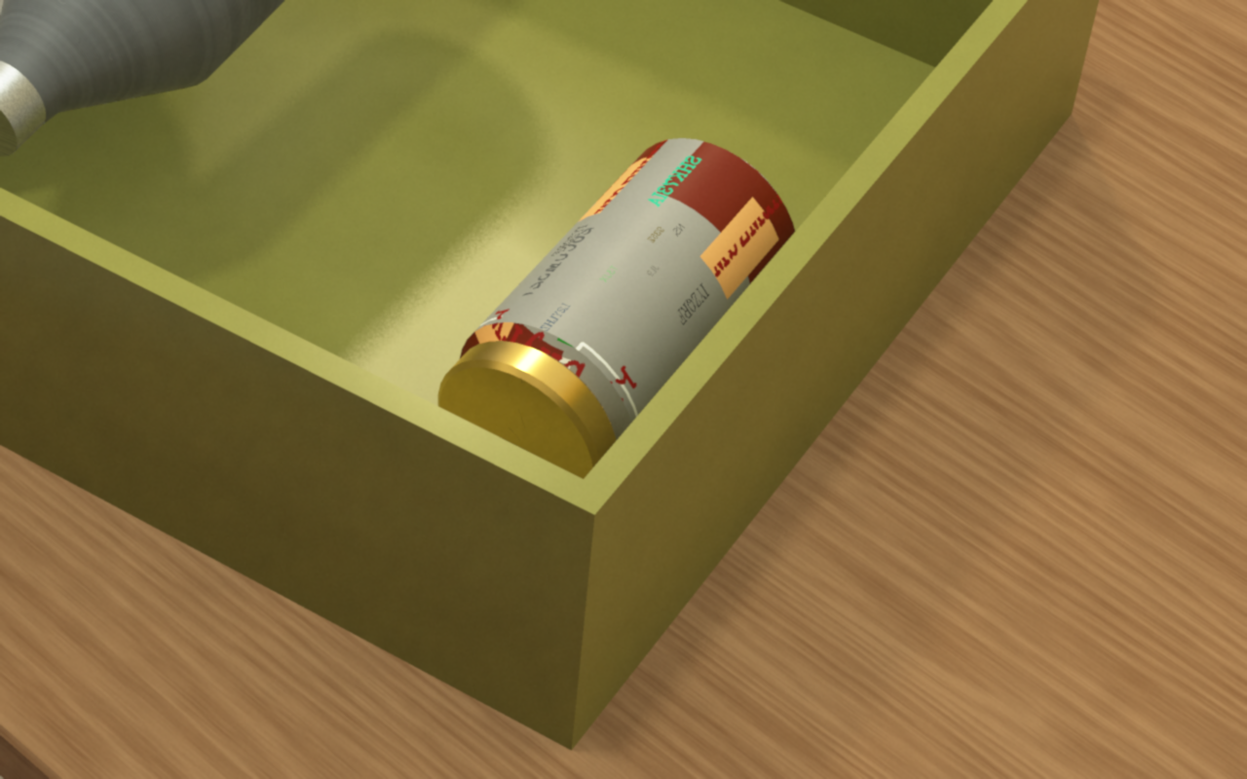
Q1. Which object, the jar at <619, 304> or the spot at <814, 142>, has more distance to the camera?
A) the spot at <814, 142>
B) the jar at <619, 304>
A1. A

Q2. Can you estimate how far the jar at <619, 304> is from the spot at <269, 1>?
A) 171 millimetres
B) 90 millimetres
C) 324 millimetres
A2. A

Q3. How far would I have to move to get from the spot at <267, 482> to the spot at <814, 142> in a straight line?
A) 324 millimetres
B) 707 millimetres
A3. A

